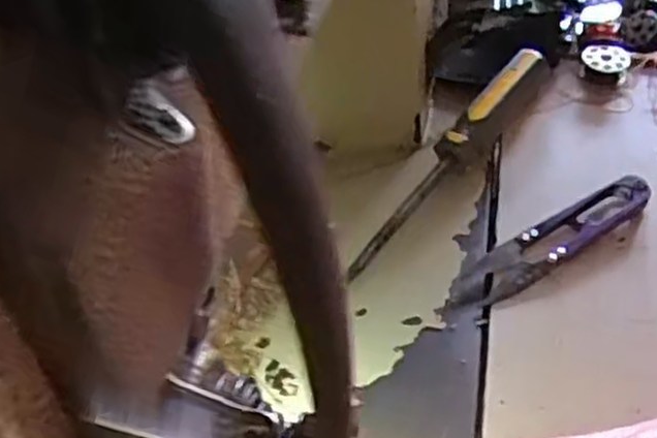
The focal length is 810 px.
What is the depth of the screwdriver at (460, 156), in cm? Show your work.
Opposite edges: (543, 55), (347, 274)
Actual size across the line of sight ≈ 13.8 cm
Size in pixels = √((543 − 347)² + (274 − 55)²) = 294 px
Distance = focal length × actual size / size in pixels = 810 × 13.8 / 294 = 38.0 cm
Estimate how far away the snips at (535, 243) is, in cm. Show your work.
Opposite edges: (445, 308), (651, 189)
Actual size across the line of sight ≈ 10.2 cm
Size in pixels = √((651 − 445)² + (308 − 189)²) = 238 px
Distance = focal length × actual size / size in pixels = 810 × 10.2 / 238 = 34.7 cm
